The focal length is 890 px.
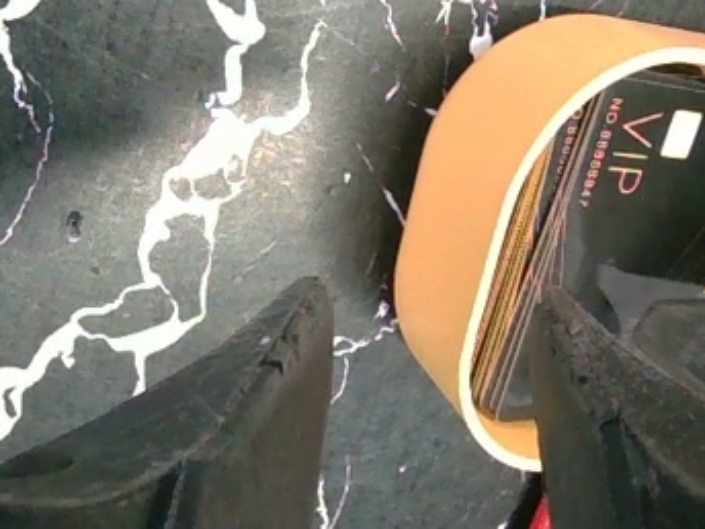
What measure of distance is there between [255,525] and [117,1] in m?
0.110

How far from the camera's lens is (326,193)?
202 millimetres

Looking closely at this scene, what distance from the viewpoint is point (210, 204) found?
0.629ft

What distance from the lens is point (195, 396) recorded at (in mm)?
96

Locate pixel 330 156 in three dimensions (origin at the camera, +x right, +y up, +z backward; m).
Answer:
(-0.004, 0.024, -0.198)

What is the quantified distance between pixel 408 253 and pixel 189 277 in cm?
4.8

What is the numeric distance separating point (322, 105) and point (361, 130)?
0.012 metres

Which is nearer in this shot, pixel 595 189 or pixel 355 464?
pixel 595 189

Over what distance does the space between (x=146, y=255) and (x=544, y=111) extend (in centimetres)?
8.8

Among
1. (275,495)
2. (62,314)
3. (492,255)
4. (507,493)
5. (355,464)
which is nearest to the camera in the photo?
(275,495)

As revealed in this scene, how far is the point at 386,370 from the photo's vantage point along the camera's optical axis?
23.3cm

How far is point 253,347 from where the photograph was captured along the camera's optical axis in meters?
0.111

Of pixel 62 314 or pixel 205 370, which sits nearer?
pixel 205 370

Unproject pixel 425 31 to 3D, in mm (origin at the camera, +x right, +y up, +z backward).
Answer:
(16, 51, -192)

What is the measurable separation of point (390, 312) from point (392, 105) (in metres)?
0.055

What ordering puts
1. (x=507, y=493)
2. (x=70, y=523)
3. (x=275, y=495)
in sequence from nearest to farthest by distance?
(x=70, y=523)
(x=275, y=495)
(x=507, y=493)

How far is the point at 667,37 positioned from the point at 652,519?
0.448 ft

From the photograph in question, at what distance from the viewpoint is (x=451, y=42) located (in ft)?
0.642

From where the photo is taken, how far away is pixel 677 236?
0.676ft

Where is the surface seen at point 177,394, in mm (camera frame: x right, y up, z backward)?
(-18, -13, -97)

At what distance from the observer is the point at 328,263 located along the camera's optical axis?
211 millimetres

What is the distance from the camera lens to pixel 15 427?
7.82 inches

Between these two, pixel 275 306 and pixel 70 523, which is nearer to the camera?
pixel 70 523
